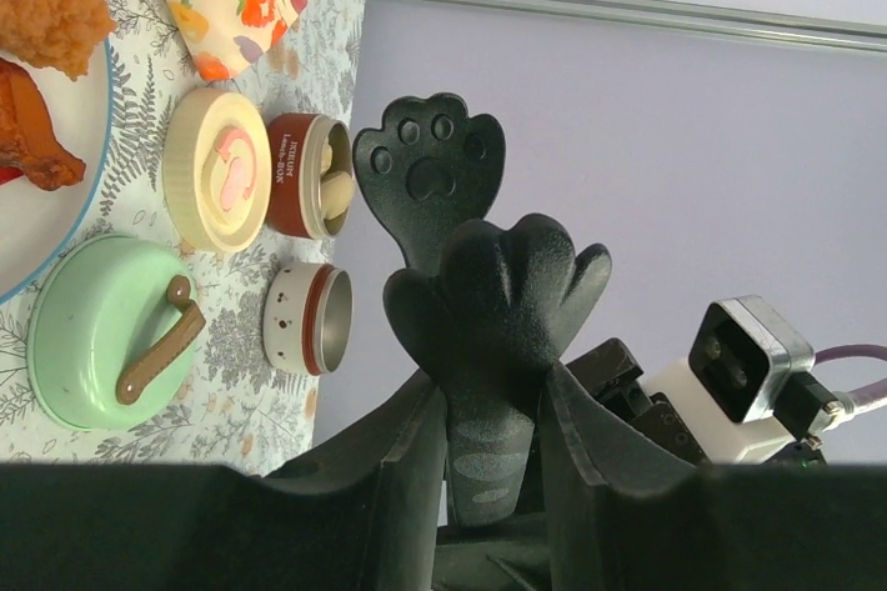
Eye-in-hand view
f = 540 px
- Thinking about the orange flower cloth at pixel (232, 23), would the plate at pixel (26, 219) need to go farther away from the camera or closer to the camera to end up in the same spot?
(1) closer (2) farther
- 2
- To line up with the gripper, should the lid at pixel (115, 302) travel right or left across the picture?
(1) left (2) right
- 2
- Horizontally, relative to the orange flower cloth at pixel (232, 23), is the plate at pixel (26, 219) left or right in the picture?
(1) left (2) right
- 1
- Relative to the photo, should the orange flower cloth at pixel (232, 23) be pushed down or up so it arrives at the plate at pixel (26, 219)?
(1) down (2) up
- 1
